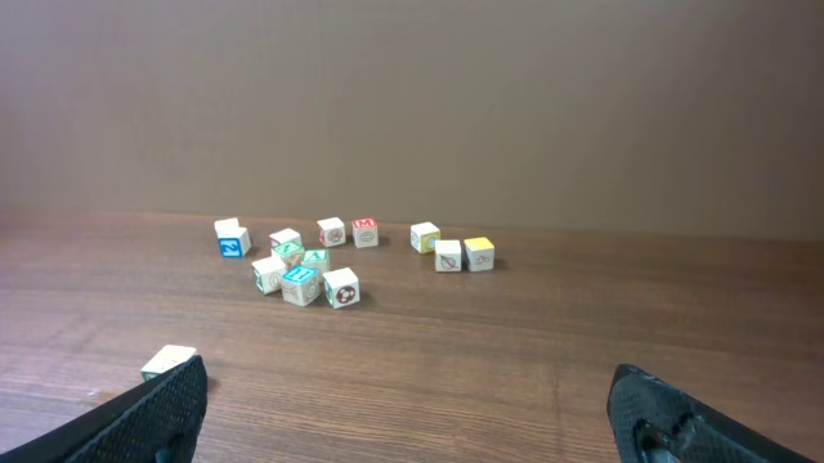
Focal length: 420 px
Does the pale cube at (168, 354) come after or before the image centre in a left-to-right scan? Before.
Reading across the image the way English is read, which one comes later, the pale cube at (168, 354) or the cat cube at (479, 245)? The cat cube.
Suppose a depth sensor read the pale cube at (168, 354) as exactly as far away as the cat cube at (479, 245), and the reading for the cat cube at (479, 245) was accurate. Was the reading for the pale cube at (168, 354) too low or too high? Too high.
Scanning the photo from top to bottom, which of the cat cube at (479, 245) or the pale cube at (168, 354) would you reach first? The cat cube.
